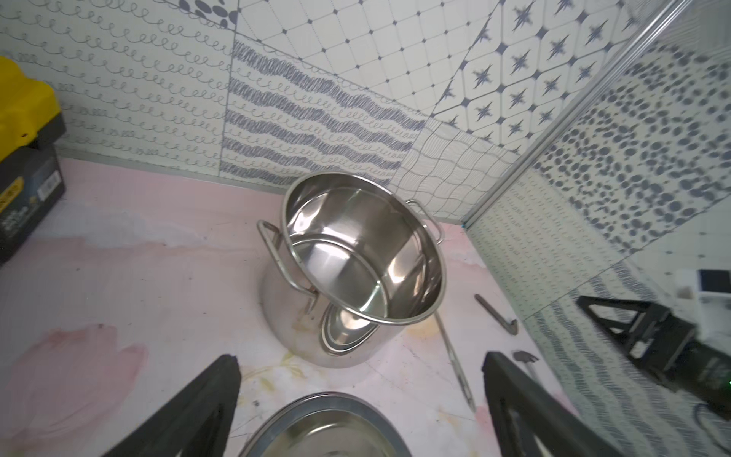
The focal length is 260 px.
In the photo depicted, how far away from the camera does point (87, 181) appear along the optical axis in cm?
41.5

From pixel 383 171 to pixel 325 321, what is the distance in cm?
45.4

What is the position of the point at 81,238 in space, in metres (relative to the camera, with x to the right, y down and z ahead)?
(-0.391, 0.021, 0.359)

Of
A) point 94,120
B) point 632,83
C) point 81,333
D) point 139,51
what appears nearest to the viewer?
point 81,333

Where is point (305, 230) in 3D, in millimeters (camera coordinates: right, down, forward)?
(-111, 15, 515)

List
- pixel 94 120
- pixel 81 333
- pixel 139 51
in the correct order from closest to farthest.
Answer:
pixel 81 333 → pixel 139 51 → pixel 94 120

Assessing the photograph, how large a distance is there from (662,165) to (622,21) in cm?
31.2

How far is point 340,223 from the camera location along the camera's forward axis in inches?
20.95

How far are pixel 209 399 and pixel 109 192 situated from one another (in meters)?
0.508

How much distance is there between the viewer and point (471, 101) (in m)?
0.609

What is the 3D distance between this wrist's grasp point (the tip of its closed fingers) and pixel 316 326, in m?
0.242

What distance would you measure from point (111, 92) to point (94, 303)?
0.315 m

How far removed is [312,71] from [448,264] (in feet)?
1.799

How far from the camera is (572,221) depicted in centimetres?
68.1

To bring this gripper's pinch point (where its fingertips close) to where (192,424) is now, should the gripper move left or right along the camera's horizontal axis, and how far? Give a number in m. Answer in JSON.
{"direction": "left", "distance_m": 0.047}

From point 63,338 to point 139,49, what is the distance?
380 mm

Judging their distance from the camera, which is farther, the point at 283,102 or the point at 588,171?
the point at 588,171

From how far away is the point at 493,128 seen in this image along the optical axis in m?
0.685

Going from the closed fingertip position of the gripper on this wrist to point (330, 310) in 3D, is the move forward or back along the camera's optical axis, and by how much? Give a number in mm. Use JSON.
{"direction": "forward", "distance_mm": 196}

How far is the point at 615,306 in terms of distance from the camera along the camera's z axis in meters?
0.333

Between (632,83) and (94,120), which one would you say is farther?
(632,83)

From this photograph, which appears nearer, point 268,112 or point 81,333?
point 81,333

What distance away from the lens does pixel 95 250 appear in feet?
1.173

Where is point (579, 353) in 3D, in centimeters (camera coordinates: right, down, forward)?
(54.6, 30.5, 63.9)

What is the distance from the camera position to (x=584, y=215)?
2.165 feet

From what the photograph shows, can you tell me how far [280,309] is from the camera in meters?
0.348

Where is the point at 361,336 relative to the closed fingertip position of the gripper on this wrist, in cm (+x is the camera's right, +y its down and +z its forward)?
(0.0, 9.0, 24.2)
